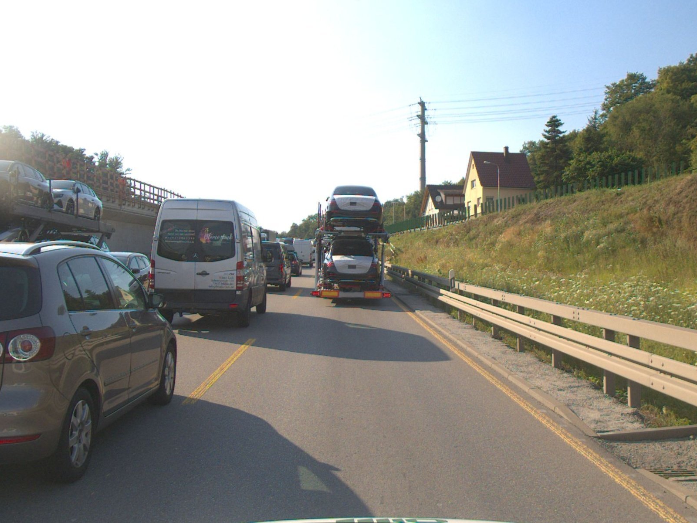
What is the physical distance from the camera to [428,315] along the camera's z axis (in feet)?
60.5

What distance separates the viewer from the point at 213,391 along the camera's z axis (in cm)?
814

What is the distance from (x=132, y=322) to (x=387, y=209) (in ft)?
52.9

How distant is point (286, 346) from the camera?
40.2 feet

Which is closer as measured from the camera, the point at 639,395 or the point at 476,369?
the point at 639,395

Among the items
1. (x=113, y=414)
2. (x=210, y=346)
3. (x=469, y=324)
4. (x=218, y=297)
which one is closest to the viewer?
(x=113, y=414)

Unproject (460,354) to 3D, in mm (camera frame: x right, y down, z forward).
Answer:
(1854, 1461, 11634)

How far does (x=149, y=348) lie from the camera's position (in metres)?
6.25

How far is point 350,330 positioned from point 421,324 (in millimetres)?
2285

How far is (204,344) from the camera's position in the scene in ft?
40.3

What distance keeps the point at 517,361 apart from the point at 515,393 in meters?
2.24

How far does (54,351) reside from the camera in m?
4.34

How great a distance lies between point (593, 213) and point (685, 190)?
27.3 feet

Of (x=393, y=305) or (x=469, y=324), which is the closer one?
(x=469, y=324)

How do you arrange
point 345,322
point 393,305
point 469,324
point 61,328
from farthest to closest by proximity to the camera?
point 393,305 → point 345,322 → point 469,324 → point 61,328

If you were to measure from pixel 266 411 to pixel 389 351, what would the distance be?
5204 millimetres

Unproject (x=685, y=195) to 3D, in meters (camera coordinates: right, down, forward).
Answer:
(16.25, -3.04, 33.78)

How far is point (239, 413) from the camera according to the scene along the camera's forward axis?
276 inches

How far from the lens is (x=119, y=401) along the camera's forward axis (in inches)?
225

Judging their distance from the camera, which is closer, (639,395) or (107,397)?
(107,397)

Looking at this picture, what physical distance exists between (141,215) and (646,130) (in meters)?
46.6

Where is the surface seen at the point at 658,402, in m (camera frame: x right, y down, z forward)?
(3.44, 1.49, 7.77)

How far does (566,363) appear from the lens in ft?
33.9
